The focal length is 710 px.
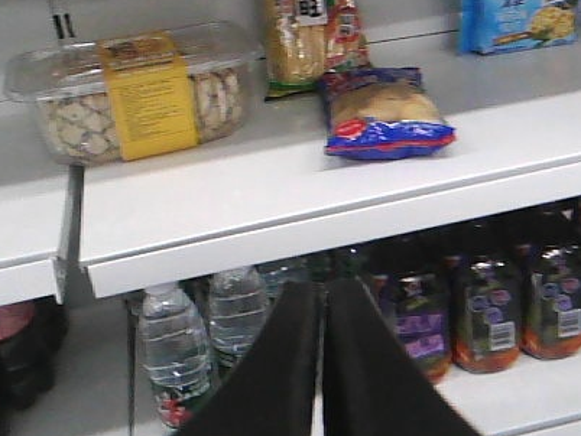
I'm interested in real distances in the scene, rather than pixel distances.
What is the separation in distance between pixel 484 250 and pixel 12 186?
47.8 centimetres

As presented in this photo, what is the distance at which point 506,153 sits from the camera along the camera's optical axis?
2.021 feet

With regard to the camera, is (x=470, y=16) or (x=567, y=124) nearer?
(x=567, y=124)

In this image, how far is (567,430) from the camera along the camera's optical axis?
0.73 metres

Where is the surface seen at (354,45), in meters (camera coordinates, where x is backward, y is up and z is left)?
(-0.806, 0.199, -0.074)

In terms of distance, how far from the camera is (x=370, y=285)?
0.76 meters

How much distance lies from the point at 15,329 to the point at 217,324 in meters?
0.24

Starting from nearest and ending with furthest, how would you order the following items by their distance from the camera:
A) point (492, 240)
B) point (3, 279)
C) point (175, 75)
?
point (3, 279), point (175, 75), point (492, 240)

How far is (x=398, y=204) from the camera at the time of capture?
0.58 metres

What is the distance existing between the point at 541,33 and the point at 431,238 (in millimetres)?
300

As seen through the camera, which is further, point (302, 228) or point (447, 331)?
point (447, 331)

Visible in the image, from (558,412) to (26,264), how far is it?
1.746 ft

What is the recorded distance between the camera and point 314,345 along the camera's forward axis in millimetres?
96

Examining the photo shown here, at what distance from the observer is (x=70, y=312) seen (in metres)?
0.97

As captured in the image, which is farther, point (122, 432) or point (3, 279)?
point (122, 432)

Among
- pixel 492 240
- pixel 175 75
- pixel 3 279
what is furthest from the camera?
pixel 492 240

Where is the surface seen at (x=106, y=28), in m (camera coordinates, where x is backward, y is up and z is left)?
(-0.830, 0.222, 0.214)

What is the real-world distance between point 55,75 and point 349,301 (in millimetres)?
631

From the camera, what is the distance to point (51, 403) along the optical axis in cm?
83.9

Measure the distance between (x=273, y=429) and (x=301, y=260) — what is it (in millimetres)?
701

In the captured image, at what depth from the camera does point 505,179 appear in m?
0.59

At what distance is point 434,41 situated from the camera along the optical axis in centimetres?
90.9

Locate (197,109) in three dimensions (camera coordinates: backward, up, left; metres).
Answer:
(-0.690, 0.106, 0.090)
